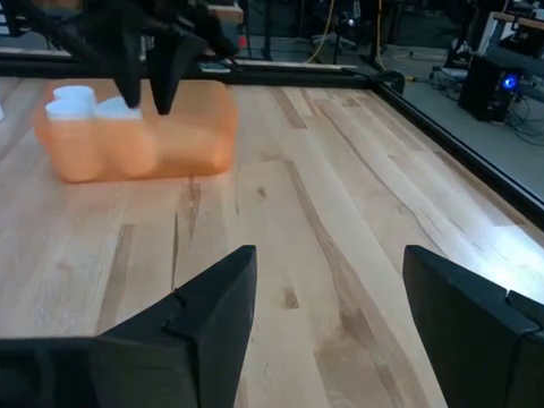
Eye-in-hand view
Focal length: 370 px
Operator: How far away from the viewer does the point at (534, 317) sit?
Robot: 2.4 inches
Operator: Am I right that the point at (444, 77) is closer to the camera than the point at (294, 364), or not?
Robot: no
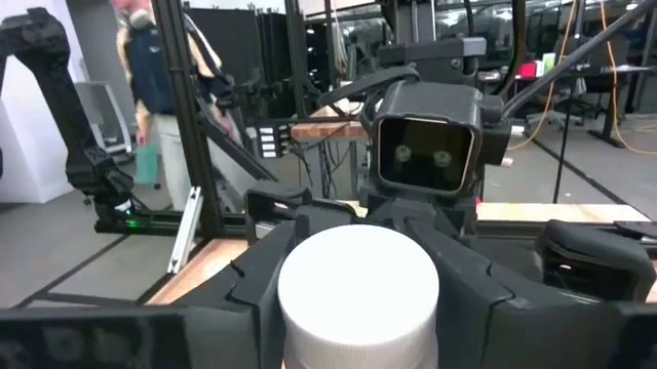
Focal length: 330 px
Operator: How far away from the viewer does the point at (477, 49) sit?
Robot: 7.7 inches
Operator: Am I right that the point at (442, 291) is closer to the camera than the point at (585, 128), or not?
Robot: yes
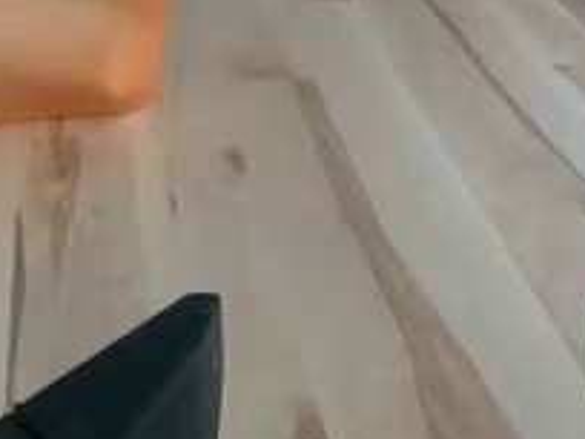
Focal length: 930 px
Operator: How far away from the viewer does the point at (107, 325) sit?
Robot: 11.8 inches
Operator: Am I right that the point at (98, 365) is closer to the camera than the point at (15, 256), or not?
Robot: yes
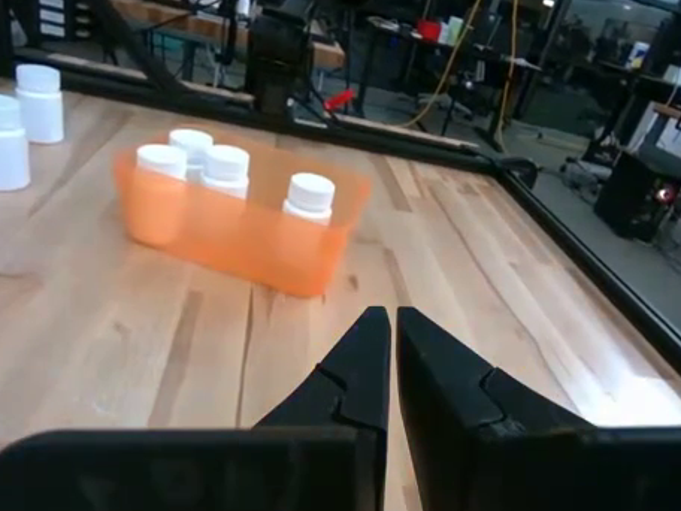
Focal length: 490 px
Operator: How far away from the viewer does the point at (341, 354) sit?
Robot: 3.2 inches
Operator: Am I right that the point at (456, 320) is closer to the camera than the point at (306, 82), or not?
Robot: yes
